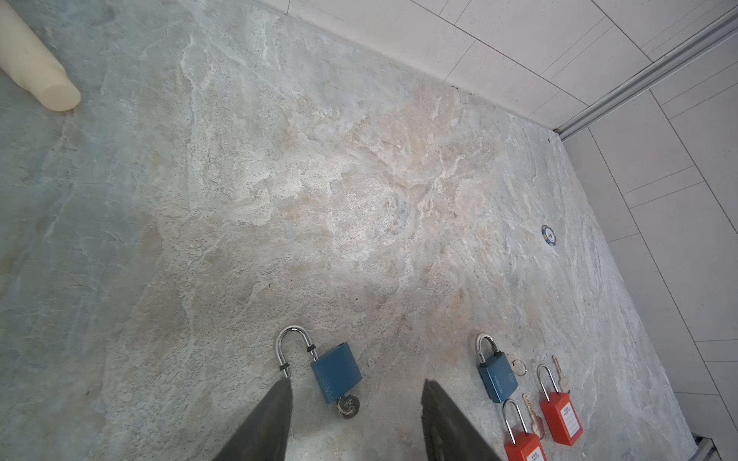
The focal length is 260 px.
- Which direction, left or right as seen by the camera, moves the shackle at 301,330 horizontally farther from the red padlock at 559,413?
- Left
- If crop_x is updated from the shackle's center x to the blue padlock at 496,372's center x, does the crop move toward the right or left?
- Right
